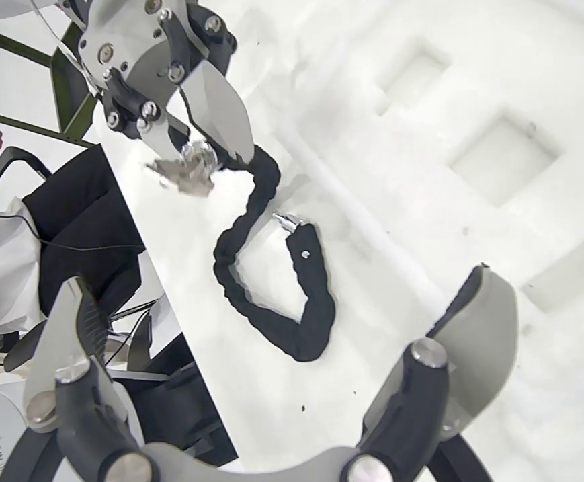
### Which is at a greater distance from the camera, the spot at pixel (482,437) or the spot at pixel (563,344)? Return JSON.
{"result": "spot at pixel (482,437)"}

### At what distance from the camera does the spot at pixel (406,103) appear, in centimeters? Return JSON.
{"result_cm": 25.9}

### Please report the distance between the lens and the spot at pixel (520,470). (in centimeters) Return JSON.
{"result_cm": 23.0}

